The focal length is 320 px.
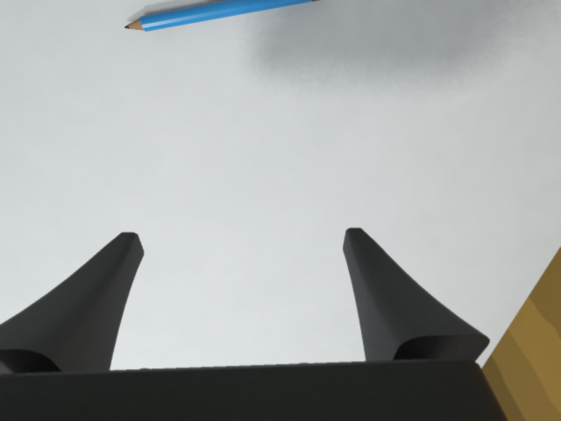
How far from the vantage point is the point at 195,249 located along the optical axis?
301 mm

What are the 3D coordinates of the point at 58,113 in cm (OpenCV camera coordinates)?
(-15.1, -6.6, 21.8)

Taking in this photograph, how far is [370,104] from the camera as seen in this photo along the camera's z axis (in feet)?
0.720

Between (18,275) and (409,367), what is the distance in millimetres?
383

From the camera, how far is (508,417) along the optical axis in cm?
76.8

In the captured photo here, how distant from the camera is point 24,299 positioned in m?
0.341

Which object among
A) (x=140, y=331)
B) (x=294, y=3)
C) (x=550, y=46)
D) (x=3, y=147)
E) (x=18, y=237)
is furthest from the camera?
(x=140, y=331)

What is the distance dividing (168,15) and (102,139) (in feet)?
0.334

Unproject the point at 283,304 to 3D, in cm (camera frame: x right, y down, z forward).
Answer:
(0.3, 10.5, 35.8)

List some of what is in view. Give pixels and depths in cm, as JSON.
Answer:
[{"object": "pen", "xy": [207, 13], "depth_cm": 17.7}]

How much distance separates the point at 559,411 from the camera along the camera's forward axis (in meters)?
0.612

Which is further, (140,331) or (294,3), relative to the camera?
(140,331)

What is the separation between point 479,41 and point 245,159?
0.169 meters

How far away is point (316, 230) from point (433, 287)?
158 mm

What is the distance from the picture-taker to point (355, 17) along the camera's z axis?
187mm

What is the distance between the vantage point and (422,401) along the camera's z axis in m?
0.060

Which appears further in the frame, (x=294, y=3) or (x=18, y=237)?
(x=18, y=237)

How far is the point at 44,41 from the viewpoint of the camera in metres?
0.191
